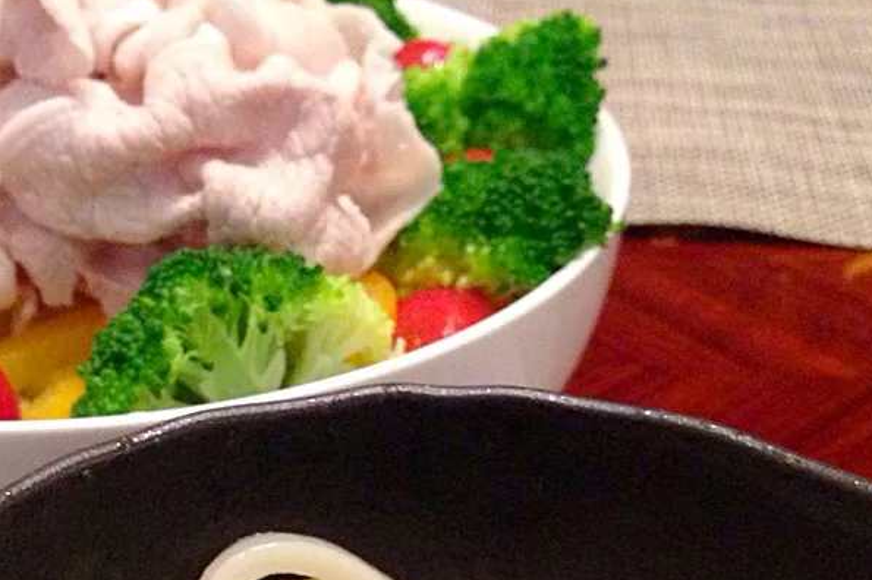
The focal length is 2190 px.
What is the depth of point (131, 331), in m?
0.396
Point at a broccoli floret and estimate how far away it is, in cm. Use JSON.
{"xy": [230, 331], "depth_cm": 39.8}
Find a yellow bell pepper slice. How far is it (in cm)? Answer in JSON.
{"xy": [47, 349], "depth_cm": 43.2}
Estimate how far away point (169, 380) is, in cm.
39.1
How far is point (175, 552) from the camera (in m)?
0.345
